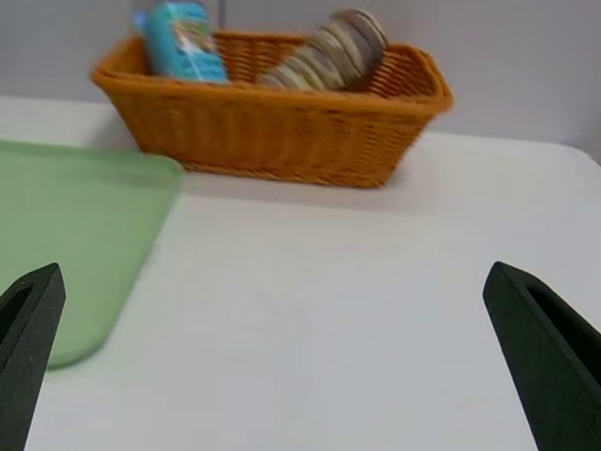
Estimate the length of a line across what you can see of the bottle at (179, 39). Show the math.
Physical span ~ 6.1 cm
Edges: (148, 50), (211, 29)
Apparent span = sqrt((211 - 148)**2 + (50 - 29)**2) = 66 px
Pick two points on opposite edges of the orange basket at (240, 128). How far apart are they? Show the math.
Physical span ~ 25.5 cm
Edges: (106, 93), (431, 120)
Apparent span = sqrt((431 - 106)**2 + (120 - 93)**2) = 326 px
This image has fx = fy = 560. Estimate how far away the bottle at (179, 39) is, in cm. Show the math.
Distance from the camera = focal length * physical span / apparent span = 560 * 6.1 / 66 = 51.8 cm
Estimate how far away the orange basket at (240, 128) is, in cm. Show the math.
Distance from the camera = focal length * physical span / apparent span = 560 * 25.5 / 326 = 43.8 cm
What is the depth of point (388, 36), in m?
0.554
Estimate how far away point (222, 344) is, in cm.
31.8
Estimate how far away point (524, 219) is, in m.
0.464
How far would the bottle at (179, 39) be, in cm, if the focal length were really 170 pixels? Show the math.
Distance from the camera = focal length * physical span / apparent span = 170 * 6.1 / 66 = 15.7 cm
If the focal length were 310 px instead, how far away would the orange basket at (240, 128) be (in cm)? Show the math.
Distance from the camera = focal length * physical span / apparent span = 310 * 25.5 / 326 = 24.2 cm
